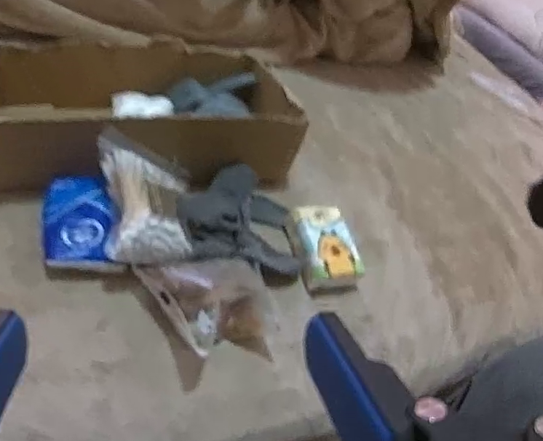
distance from the surface at [207, 391] to the surface at [520, 138] is roughly 78.7 cm
The distance from the camera to the surface at [207, 391] is 26.2 cm.
The z-distance from the camera to the surface at [129, 336] is 25.9 cm.
The surface at [177, 271] sits 26.5 cm from the camera.
Between the surface at [238, 303] and the surface at [293, 14], the one more in the foreground is the surface at [238, 303].
From the surface at [177, 271] to the surface at [68, 335] it is 7.8 cm.
The estimated depth of the surface at [520, 138] from the camera is 77.7 cm.
The surface at [68, 335] is at a depth of 24.2 cm.
